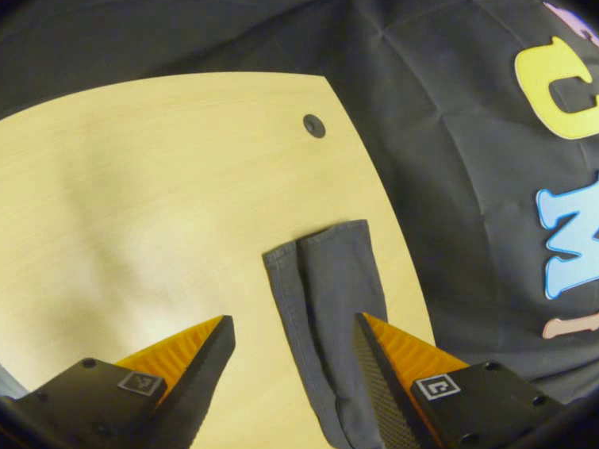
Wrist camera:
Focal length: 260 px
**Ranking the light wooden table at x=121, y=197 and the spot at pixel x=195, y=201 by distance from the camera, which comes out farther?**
spot at pixel x=195, y=201

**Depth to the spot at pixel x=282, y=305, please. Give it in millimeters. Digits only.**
264

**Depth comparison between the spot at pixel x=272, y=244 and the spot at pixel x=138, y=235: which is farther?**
spot at pixel x=272, y=244

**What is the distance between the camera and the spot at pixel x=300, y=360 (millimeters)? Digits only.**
259

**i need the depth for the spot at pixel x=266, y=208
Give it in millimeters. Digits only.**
279

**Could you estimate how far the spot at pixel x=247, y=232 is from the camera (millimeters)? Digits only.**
258

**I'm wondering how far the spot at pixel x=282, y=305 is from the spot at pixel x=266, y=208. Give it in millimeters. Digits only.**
125

